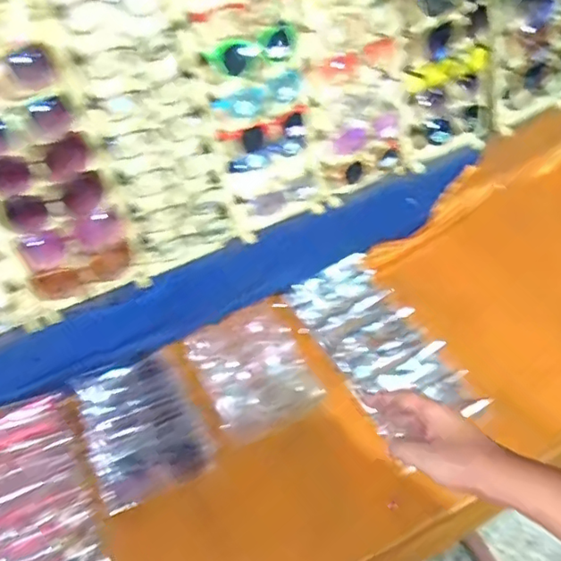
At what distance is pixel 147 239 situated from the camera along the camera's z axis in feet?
2.828

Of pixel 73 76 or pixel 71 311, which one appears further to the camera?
pixel 71 311

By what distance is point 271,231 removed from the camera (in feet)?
3.179

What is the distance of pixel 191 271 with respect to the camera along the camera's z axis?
0.922 metres

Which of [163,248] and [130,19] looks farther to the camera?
[163,248]

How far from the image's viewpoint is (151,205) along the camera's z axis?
868 millimetres

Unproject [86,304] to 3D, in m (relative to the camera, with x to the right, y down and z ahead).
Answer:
(-0.301, 0.037, 0.885)

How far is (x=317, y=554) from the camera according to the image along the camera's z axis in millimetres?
790

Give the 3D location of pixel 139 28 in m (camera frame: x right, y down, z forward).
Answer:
(-0.177, -0.317, 0.718)

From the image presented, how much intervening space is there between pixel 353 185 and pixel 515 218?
32.9 cm

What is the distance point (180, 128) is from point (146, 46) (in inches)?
4.61

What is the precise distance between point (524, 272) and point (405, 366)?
1.181 ft

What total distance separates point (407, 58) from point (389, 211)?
9.70 inches

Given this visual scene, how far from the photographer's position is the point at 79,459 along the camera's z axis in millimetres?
786

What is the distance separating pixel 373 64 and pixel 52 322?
2.080 ft

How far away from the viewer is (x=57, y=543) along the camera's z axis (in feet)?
2.387

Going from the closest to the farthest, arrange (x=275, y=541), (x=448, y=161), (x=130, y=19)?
(x=130, y=19) < (x=275, y=541) < (x=448, y=161)

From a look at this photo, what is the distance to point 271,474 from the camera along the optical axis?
79.9 centimetres

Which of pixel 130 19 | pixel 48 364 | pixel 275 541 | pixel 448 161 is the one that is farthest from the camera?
pixel 448 161

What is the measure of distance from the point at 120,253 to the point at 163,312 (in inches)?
4.75

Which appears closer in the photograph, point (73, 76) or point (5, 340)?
point (73, 76)

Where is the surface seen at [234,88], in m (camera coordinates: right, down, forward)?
(-0.064, -0.265, 0.789)

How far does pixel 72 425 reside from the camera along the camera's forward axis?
2.711ft
